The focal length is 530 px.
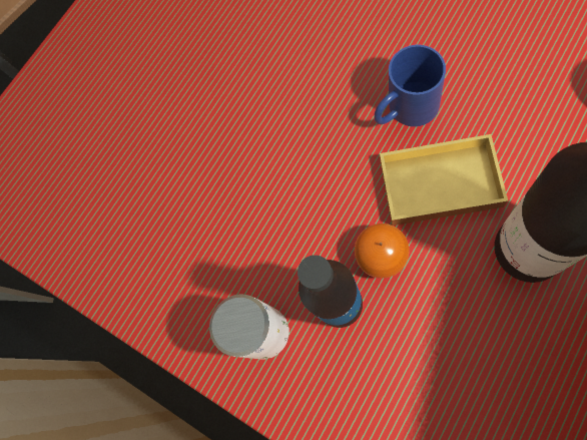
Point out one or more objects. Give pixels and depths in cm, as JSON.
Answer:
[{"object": "bottle", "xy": [576, 206], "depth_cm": 42.0}, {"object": "tray", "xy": [443, 179], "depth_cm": 70.2}, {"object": "can", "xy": [248, 328], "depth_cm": 57.5}]

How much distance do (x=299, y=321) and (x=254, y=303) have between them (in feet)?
0.411

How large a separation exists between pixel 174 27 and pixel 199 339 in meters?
0.487

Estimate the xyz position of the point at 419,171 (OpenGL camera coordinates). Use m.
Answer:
(0.171, 0.065, -0.711)

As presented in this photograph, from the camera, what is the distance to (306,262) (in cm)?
47.1

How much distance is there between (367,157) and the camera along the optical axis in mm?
734

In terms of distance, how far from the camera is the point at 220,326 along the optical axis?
58.1 centimetres

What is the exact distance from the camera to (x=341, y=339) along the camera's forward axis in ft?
2.208

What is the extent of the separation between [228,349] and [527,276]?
358 mm

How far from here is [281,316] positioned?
670mm

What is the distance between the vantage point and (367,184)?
723 mm

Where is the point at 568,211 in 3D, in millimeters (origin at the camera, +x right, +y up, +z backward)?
(229, 6, -427)

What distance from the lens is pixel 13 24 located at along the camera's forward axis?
1.993m

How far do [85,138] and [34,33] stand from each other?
55.40 inches

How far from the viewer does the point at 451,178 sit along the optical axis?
700 millimetres
